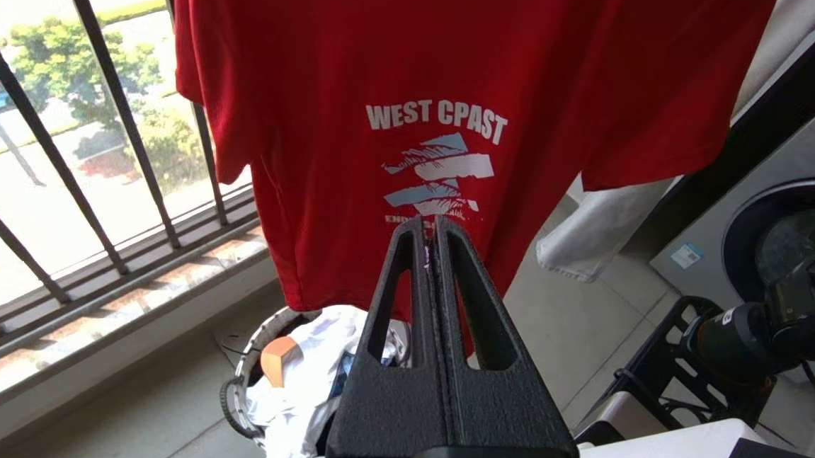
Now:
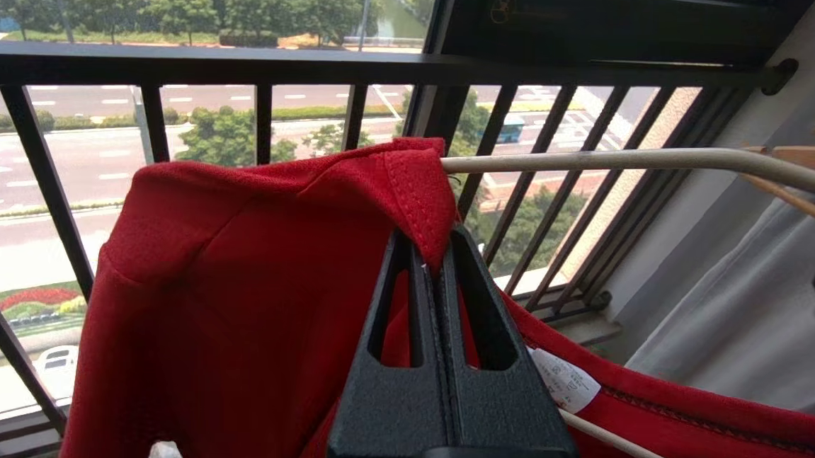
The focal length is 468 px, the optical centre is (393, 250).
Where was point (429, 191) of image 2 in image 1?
moved
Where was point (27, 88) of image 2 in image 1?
out of view
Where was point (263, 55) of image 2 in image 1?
out of view
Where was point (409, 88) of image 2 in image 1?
out of view
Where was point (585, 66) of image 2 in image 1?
out of view
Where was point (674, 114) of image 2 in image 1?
out of view
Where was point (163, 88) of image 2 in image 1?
out of view
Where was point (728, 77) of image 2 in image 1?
out of view
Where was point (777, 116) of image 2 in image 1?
out of view
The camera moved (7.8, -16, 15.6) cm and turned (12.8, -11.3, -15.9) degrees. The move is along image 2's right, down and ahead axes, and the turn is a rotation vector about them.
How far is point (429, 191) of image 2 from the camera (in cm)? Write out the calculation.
Match in image 1: it moved, so can't triangulate
Depth ≈ 12.1 cm
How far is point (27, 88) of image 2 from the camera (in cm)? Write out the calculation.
Match in image 1: out of view, so can't triangulate
Depth ≈ 41.4 cm
